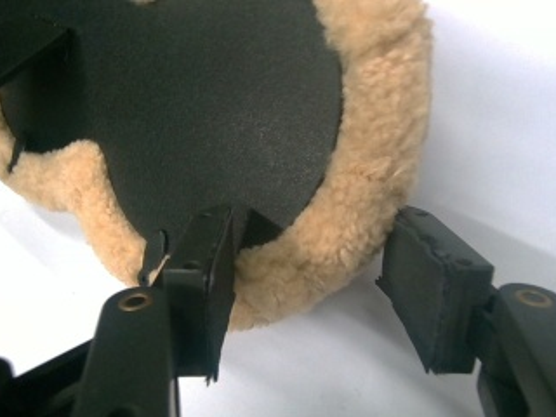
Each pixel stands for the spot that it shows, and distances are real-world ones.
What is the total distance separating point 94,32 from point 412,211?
0.406 ft

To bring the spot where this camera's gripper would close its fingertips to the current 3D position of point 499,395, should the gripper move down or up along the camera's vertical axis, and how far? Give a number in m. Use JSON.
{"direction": "down", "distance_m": 0.025}

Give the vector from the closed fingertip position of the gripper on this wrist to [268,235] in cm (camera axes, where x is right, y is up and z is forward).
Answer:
(-1.1, -0.1, -1.5)

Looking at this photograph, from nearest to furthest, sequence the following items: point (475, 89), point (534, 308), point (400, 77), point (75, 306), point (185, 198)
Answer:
point (534, 308) < point (400, 77) < point (185, 198) < point (475, 89) < point (75, 306)

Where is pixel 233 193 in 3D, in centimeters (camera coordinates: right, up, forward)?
(-1.2, 0.4, 10.0)

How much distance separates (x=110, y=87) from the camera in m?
0.127

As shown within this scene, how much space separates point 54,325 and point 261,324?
4.73 inches

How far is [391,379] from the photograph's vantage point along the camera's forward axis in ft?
0.392

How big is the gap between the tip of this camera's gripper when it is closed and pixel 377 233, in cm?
2.8

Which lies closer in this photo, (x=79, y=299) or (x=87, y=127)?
(x=87, y=127)

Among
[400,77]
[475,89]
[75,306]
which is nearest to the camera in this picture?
[400,77]

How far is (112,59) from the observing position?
12.6cm

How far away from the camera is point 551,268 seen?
112mm

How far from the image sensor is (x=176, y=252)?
0.245 feet

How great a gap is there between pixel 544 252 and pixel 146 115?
5.04 inches

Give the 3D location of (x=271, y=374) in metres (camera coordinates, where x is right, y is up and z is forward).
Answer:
(-0.002, -0.059, 0.133)

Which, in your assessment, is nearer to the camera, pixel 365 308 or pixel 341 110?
pixel 341 110

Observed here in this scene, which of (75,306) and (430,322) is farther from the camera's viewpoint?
(75,306)

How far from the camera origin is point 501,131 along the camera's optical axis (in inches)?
4.95

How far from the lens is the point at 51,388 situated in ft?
0.199

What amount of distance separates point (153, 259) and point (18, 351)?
0.118m

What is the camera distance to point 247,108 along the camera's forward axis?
98 millimetres

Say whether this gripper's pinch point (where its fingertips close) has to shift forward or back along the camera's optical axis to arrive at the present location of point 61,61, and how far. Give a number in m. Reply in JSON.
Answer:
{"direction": "forward", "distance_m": 0.032}

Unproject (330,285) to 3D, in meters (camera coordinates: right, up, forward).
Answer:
(0.015, -0.023, 0.110)

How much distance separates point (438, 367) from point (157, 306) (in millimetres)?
55

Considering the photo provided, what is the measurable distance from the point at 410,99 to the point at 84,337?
0.527 feet

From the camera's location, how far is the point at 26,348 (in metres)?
0.173
